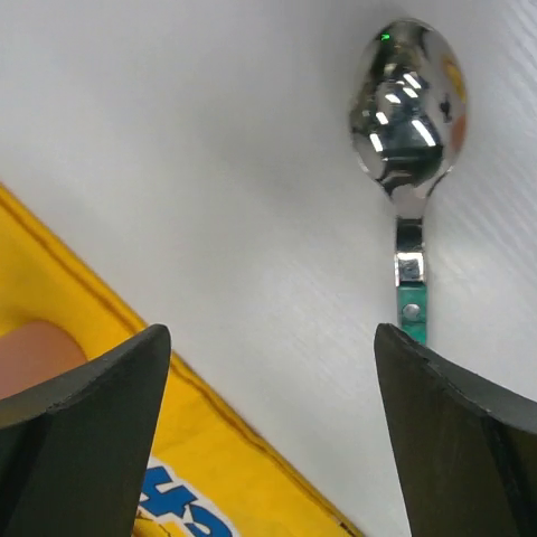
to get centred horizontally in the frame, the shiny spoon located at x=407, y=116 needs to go left.
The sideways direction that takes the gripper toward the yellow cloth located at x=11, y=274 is left.
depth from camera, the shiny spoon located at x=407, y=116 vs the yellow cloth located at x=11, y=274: closer
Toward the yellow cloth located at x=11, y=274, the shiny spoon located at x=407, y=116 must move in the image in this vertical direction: down.
